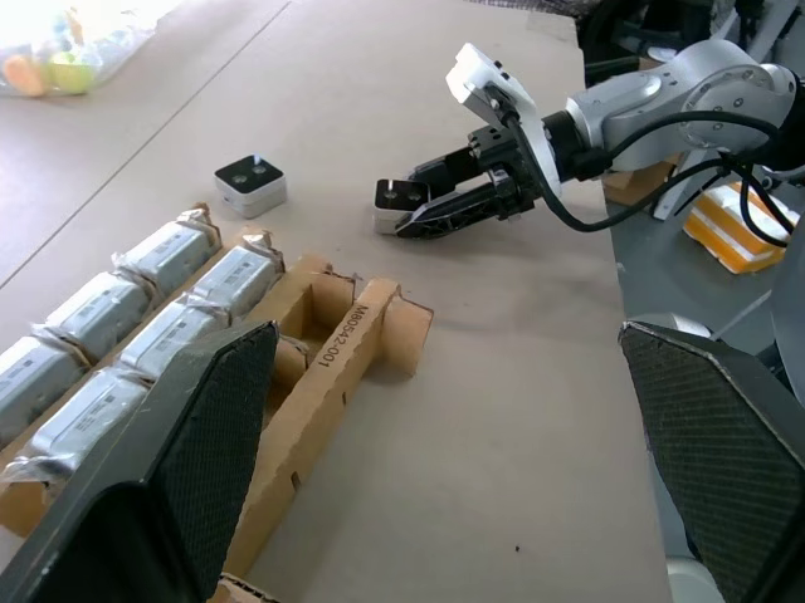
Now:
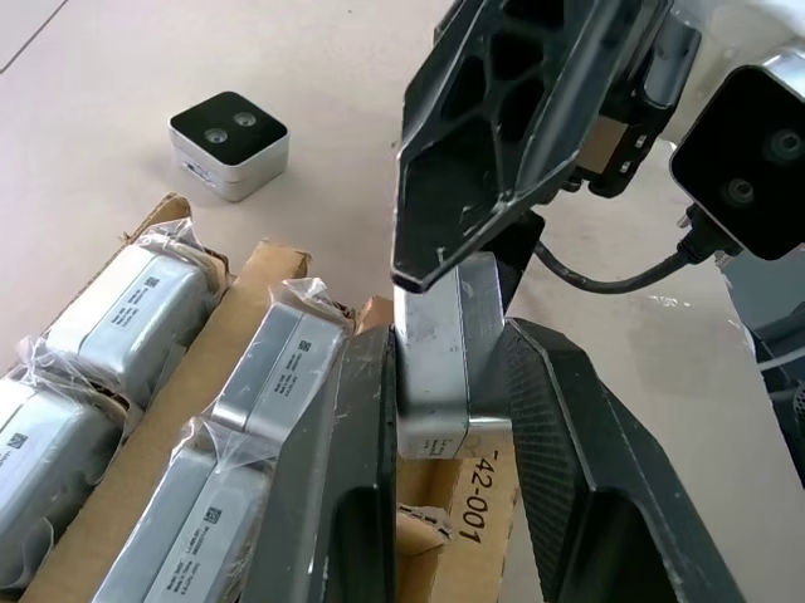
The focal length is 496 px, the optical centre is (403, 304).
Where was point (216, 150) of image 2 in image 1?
[239, 186]
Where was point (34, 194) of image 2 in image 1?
[138, 212]
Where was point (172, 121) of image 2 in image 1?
[216, 172]
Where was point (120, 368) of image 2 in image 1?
[155, 271]
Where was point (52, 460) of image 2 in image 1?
[117, 302]
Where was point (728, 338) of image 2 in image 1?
[597, 302]
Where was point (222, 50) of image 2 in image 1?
[259, 134]
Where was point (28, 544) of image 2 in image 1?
[103, 337]
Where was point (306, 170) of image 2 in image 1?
[297, 199]
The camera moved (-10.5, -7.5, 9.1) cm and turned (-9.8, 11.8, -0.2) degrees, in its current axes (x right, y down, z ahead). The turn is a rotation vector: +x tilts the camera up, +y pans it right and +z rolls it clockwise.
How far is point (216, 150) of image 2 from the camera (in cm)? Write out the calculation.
Same point in image 1: (239, 186)
Lens distortion: small
Corrected for the turn = (239, 186) rotated by (9.8, -11.8, 0.2) degrees = (101, 73)
Shift in x = 101 − 216 = -115 px
Pixels from centre = 101 − 403 = -302 px
Depth = (focal length × move right − pixels from centre × move ahead) ÷ shift = (496 × (-10.5) − (-302) × 9.1) ÷ (-115) = (-5208 − (-2748.2)) ÷ (-115) = -2459.8 ÷ (-115) = 21.4 cm
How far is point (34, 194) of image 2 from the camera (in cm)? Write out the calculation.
Same point in image 1: (138, 212)
Lens distortion: small
Corrected for the turn = (138, 212) rotated by (9.8, -11.8, 0.2) degrees = (-32, 97)
Shift in y = 97 − 194 = -97 px
Pixels from centre = 97 − 304 = -207 px
Depth = (focal length × move down − pixels from centre × move ahead) ÷ shift = (496 × (-7.5) − (-207) × 9.1) ÷ (-97) = (-3720 − (-1883.7)) ÷ (-97) = -1836.3 ÷ (-97) = 18.9 cm
